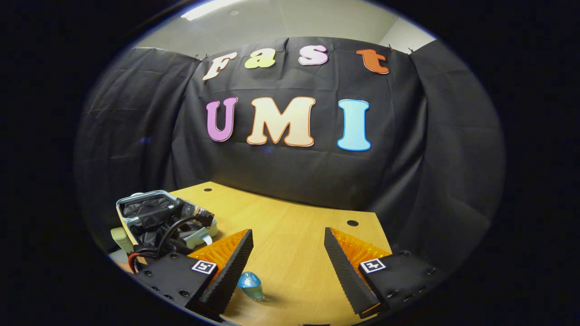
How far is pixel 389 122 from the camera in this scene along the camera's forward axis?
2.048 feet

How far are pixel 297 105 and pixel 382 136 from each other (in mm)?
507

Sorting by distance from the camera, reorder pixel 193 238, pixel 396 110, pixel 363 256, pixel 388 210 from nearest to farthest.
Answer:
1. pixel 363 256
2. pixel 193 238
3. pixel 396 110
4. pixel 388 210

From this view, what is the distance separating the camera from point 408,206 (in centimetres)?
65.8

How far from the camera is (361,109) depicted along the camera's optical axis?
0.660m

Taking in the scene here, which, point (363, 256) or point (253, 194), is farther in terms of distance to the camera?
point (253, 194)

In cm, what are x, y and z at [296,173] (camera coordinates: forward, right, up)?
(78.1, 3.7, -4.0)

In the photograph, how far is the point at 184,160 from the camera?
3.094ft

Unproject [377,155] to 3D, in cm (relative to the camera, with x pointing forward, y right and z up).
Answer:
(66.3, 46.3, 6.7)

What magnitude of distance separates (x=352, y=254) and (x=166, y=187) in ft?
4.310

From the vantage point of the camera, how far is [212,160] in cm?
89.0

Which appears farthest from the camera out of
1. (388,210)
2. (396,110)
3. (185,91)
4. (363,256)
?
(185,91)

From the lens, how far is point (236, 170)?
0.861 meters

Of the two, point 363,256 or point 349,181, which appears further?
point 349,181

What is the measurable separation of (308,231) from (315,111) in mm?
670

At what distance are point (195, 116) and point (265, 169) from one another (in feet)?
2.402

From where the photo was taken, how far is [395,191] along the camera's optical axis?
2.249 ft

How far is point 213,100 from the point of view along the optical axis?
83.8 cm

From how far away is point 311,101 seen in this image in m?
0.720

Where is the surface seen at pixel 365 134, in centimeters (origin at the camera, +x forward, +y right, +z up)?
(66.9, 39.7, 19.6)

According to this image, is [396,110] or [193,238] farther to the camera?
[396,110]

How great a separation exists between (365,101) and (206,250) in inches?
35.34

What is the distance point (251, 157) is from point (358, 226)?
0.703 m
